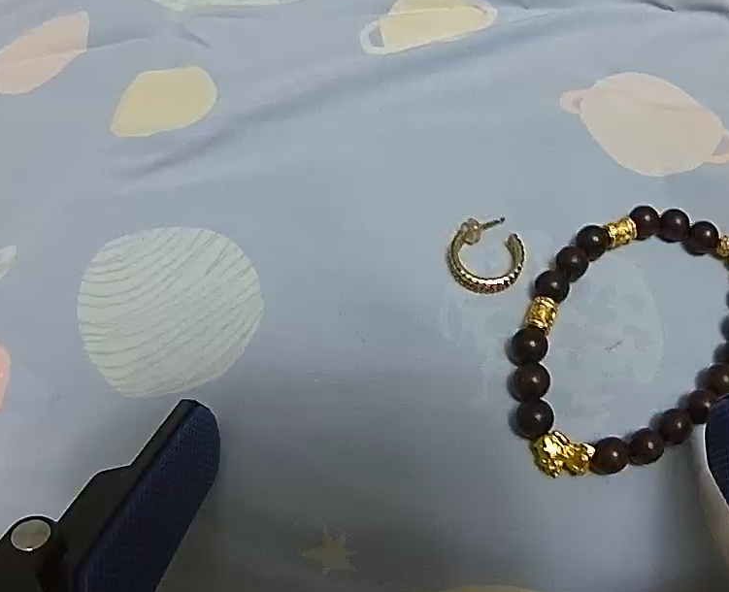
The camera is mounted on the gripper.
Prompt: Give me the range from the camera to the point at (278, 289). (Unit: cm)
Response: 14.0

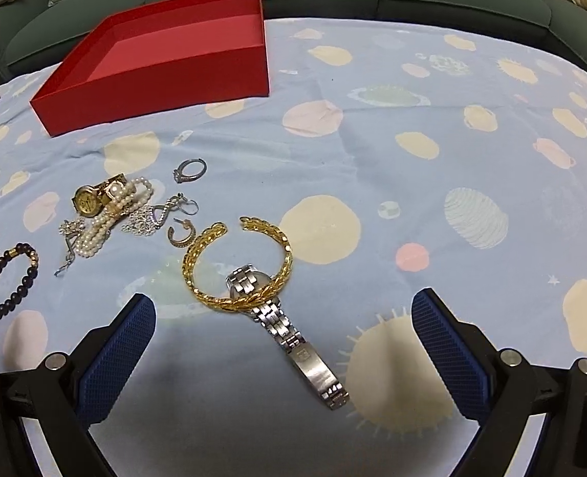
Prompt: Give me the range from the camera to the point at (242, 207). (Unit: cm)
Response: 19.0

